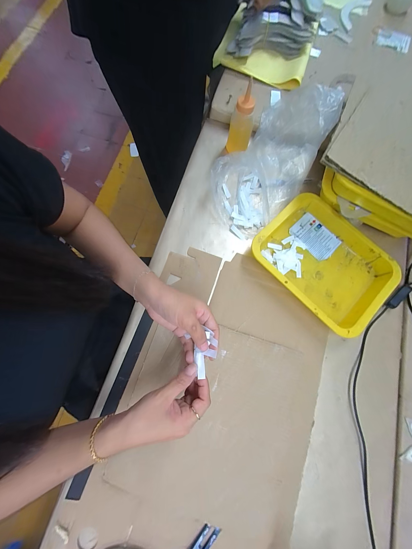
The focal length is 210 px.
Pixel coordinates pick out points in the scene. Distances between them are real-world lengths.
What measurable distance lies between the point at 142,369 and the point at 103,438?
0.417ft

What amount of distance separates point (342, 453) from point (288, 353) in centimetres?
17.9

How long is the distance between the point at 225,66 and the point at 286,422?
2.617ft

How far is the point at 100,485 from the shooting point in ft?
1.073

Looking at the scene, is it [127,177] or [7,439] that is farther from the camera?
[127,177]

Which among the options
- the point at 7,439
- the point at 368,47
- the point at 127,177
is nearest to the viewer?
the point at 7,439

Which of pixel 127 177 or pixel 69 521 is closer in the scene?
pixel 69 521

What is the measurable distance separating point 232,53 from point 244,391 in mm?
760

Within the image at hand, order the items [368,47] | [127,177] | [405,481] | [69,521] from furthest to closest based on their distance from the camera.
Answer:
1. [127,177]
2. [368,47]
3. [405,481]
4. [69,521]

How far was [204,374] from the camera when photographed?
28.7 cm

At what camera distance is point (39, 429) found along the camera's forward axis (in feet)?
0.722

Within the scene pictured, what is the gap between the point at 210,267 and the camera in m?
0.428

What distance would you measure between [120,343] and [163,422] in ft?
0.592

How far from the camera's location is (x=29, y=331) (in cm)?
19.3

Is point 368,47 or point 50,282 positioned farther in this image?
point 368,47

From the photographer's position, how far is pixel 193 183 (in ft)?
1.550

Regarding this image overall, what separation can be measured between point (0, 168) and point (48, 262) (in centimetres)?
8.0

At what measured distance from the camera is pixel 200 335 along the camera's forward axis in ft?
0.941

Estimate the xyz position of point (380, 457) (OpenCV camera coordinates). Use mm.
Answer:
(298, 312, 352)

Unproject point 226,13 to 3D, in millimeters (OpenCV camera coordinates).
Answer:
(47, -593, 469)

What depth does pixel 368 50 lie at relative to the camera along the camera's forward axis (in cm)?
54.4

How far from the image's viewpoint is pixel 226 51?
0.503m

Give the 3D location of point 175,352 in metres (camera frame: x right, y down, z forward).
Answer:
(-0.057, 0.145, 0.382)
